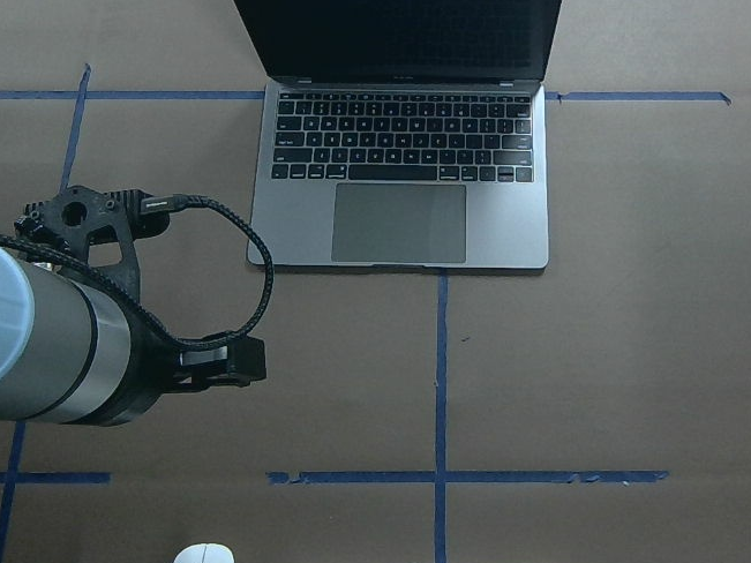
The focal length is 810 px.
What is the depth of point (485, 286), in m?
0.823
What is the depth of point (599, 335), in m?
0.803
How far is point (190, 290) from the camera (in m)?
0.819
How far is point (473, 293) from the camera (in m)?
0.819
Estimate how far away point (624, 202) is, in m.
0.855
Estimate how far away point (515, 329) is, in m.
0.807
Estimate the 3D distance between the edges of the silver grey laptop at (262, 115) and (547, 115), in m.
0.313
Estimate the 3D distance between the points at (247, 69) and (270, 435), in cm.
39.7
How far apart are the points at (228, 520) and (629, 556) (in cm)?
36.7
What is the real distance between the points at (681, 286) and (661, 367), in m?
0.086
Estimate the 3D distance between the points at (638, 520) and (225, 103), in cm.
60.3
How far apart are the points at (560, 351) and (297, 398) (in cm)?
26.1
